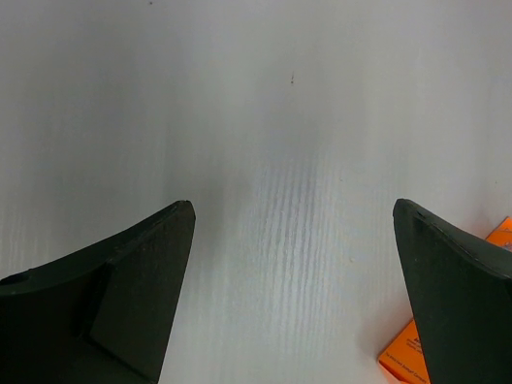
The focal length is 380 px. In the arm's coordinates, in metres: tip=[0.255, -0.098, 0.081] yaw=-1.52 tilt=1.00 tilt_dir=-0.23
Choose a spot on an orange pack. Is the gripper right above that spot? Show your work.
Orange pack: pixel (402, 362)
Going straight down, the gripper lands at: (246, 204)
Offset right in the picture ≈ 0.094 m
Offset up in the picture ≈ -0.096 m
Picture right, in the arm's axes = (cos(yaw), sin(yaw)) = (cos(-1.52), sin(-1.52)) = (0.051, -0.999)
Picture up, in the arm's axes = (-sin(yaw), cos(yaw)) = (0.999, 0.051)
Move = offset right × picture right + offset up × picture up = 0.094 × (0.051, -0.999) + (-0.096) × (0.999, 0.051) = (-0.091, -0.099) m
New position = tip + move = (0.255, -0.098) + (-0.091, -0.099) = (0.164, -0.197) m
Distance to move = √((-0.091)² + (-0.099)²) = 0.134 m
Lined up (within 0.02 m)? 0.134 ≥ 0.02, so no
